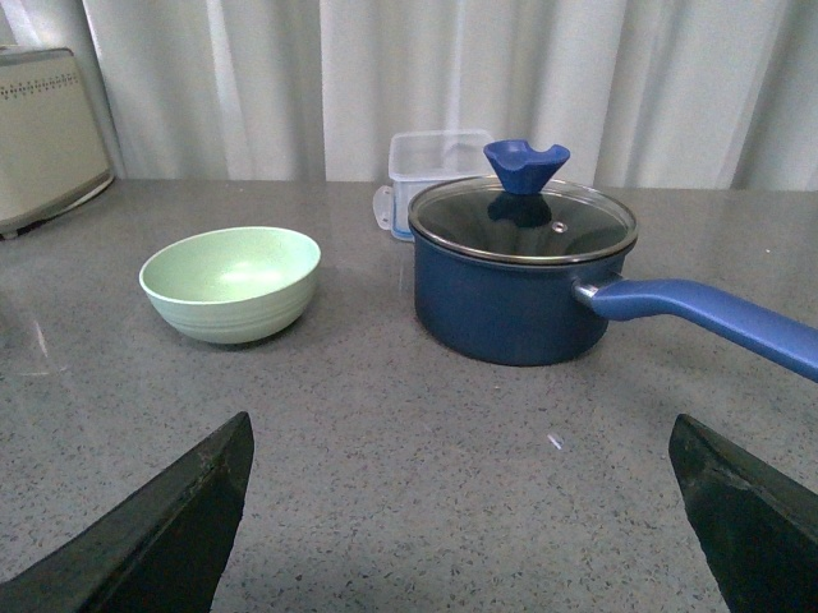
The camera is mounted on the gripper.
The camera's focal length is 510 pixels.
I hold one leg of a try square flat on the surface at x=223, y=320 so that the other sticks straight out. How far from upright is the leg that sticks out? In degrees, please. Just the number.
75
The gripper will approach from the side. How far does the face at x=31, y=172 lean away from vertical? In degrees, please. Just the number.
1
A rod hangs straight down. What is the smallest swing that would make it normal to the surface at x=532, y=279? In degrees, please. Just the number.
84
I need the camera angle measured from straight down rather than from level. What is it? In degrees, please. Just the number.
60
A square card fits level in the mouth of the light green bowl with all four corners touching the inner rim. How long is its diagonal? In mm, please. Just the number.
118
